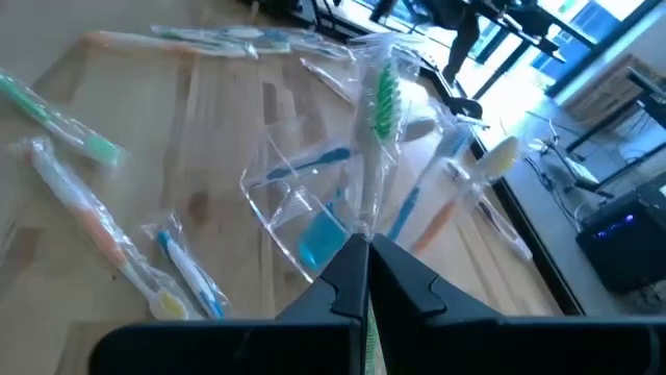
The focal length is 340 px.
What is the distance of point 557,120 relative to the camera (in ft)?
13.659

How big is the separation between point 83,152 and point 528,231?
56.5cm

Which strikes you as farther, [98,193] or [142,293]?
[98,193]

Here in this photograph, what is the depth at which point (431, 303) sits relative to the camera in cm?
6.2

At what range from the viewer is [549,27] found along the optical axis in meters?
2.620

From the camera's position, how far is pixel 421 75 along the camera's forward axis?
766 millimetres

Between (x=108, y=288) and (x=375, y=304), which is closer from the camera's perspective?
(x=375, y=304)

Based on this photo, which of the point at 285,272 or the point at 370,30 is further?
the point at 370,30

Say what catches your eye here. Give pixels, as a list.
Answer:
- handle [366,225]

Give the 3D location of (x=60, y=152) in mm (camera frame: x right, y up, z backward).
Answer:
(-221, 27, -263)

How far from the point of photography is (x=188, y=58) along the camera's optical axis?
0.413m

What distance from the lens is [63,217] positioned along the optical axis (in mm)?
238

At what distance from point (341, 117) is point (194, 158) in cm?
23.8

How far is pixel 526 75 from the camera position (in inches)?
173.03

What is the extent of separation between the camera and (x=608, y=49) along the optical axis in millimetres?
3988

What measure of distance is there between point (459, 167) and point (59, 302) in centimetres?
52.0

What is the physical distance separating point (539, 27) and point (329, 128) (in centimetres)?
286.8

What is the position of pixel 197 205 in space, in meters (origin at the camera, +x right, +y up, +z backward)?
(-0.126, -0.016, -0.296)
